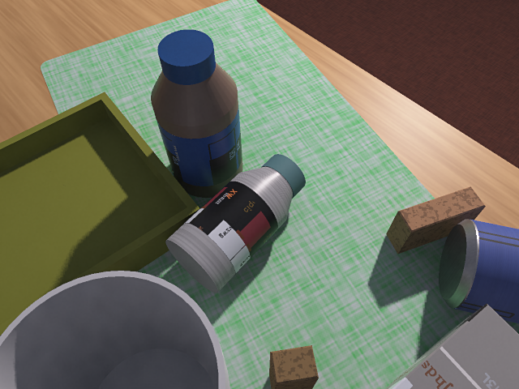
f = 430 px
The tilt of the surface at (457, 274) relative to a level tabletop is 90 degrees.
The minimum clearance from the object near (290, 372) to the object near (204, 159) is 13 cm.
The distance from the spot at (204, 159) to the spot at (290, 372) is 14 cm.
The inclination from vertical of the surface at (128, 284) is 0 degrees.
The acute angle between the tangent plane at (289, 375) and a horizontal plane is 1 degree.
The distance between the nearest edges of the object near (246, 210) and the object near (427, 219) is 6 cm.
